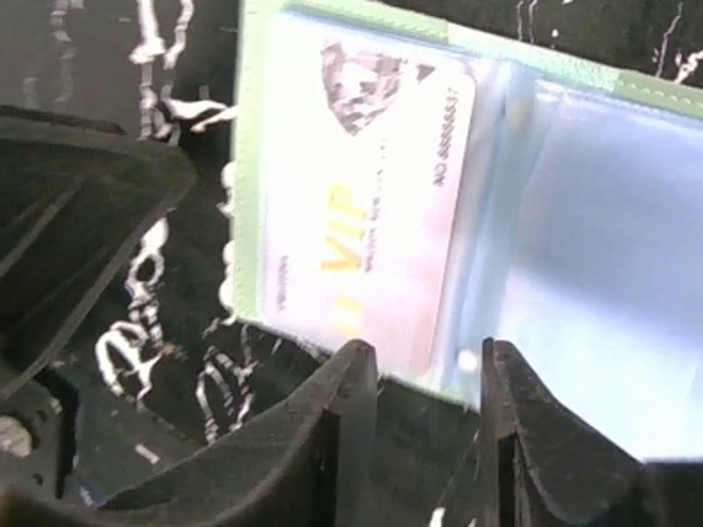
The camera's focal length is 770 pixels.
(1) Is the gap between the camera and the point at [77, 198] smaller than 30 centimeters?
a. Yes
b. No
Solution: a.
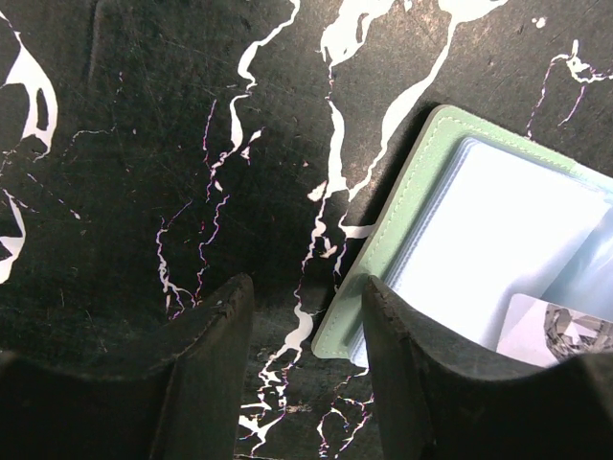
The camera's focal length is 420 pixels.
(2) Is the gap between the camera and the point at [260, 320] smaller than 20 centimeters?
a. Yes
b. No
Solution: a.
